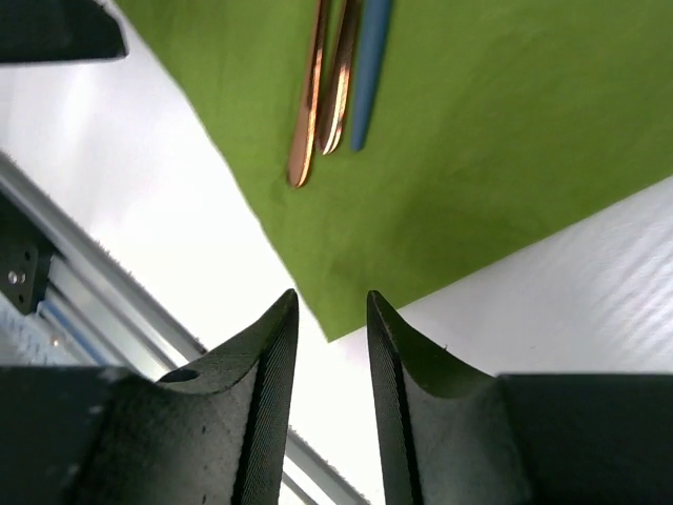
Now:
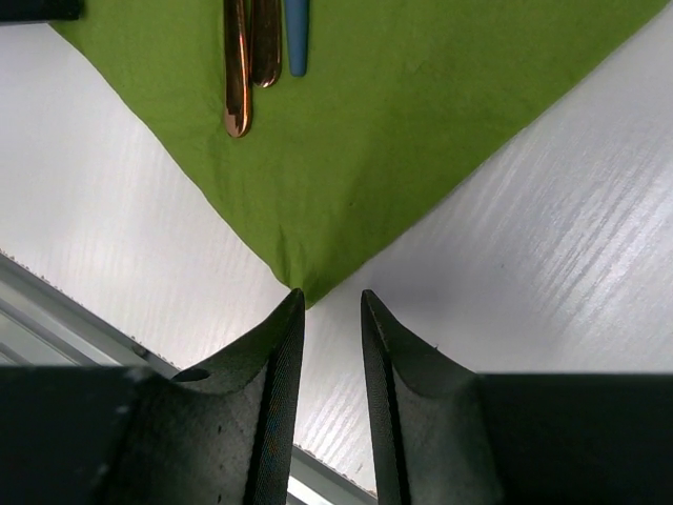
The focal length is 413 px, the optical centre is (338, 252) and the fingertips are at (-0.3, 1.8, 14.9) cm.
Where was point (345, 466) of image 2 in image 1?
[347, 469]
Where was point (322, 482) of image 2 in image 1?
[327, 481]
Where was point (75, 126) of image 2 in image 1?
[165, 147]
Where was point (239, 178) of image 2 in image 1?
[292, 222]
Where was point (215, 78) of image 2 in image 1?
[284, 136]
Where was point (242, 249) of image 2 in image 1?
[287, 281]
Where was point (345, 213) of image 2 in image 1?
[376, 271]
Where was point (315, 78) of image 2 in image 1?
[369, 157]
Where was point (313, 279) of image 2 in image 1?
[342, 319]
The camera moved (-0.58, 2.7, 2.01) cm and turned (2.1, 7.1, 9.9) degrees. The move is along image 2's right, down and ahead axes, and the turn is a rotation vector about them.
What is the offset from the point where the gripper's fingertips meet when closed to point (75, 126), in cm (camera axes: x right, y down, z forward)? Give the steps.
Same point in image 1: (165, 147)
Lens distortion: small
Without the rotation = (165, 147) rotated by (-2.1, -7.1, -9.9) degrees = (87, 194)
Shift in y = 194 - 126 = 68 px
Pixels from centre = 194 - 252 = -58 px
Depth = (focal length · move down - pixels from centre · move ahead) / shift = (413 · 2.7 - (-58) · 2.01) / 68 = (1115.1 - (-116.58)) / 68 = 1231.68 / 68 = 18.1 cm
Right of the camera = (x - centre x) · depth / focal length = (75 - 338) · 18.1 / 413 = -11.5 cm
Down from the camera = (y - centre y) · depth / focal length = (126 - 252) · 18.1 / 413 = -5.5 cm
From the fingertips = (right, down, depth) - fingertips = (-11.5, -5.5, 18.1) - (-0.3, 1.8, 14.9) = (-11.2, -7.3, 3.2) cm
Is that point where the fingertips would close? no
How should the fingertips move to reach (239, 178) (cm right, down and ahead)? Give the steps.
Same point in image 1: (292, 222)
Lens distortion: small
Without the rotation = (292, 222) rotated by (-2.1, -7.1, -9.9) degrees = (236, 250)
Shift in y = 250 - 178 = 72 px
Pixels from centre = 250 - 252 = -2 px
Depth = (focal length · move down - pixels from centre · move ahead) / shift = (413 · 2.7 - (-2) · 2.01) / 72 = (1115.1 - (-4.02)) / 72 = 1119.12 / 72 = 15.5 cm
Right of the camera = (x - centre x) · depth / focal length = (239 - 338) · 15.5 / 413 = -3.7 cm
Down from the camera = (y - centre y) · depth / focal length = (178 - 252) · 15.5 / 413 = -2.8 cm
From the fingertips = (right, down, depth) - fingertips = (-3.7, -2.8, 15.5) - (-0.3, 1.8, 14.9) = (-3.4, -4.6, 0.6) cm
Is that point where the fingertips would close? no
